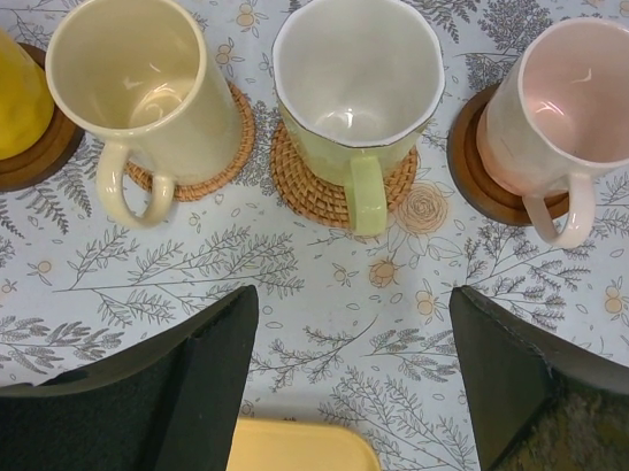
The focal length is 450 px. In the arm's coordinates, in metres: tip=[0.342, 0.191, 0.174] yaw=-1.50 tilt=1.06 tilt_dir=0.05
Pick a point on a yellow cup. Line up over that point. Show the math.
Yellow cup: at (18, 101)
Spot straight below the gripper: (346, 313)
Gap right in the image ≈ -0.205 m
Gap up in the image ≈ 0.128 m
Image right, in the arm's axes = (cos(yaw), sin(yaw)) = (cos(-1.50), sin(-1.50)) = (0.071, -0.997)
Image up, in the arm's axes = (-sin(yaw), cos(yaw)) = (0.997, 0.071)
Move = gap right · image right + gap up · image up = -0.205 · (0.071, -0.997) + 0.128 · (0.997, 0.071) = (0.113, 0.213) m
New position = tip + move = (0.342, 0.191) + (0.113, 0.213) = (0.455, 0.404) m
Length of the move = √(0.113² + 0.213²) = 0.241 m
Lined up before the move (within 0.02 m)? 0.241 ≥ 0.02, so no
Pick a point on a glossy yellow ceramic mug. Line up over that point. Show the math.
Glossy yellow ceramic mug: at (133, 76)
Spot straight below the gripper: (346, 313)
Gap right in the image ≈ -0.138 m
Gap up in the image ≈ 0.148 m
Image right, in the arm's axes = (cos(yaw), sin(yaw)) = (cos(-1.50), sin(-1.50)) = (0.071, -0.997)
Image up, in the arm's axes = (-sin(yaw), cos(yaw)) = (0.997, 0.071)
Move = gap right · image right + gap up · image up = -0.138 · (0.071, -0.997) + 0.148 · (0.997, 0.071) = (0.138, 0.148) m
New position = tip + move = (0.342, 0.191) + (0.138, 0.148) = (0.480, 0.339) m
Length of the move = √(0.138² + 0.148²) = 0.202 m
Lined up before the move (within 0.02 m)? 0.202 ≥ 0.02, so no
